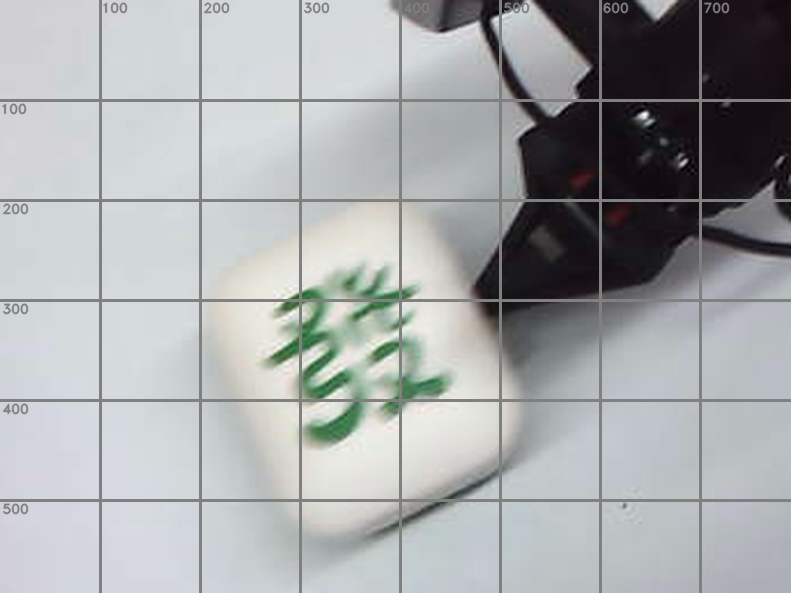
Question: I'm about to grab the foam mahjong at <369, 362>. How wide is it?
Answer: 8.6 cm

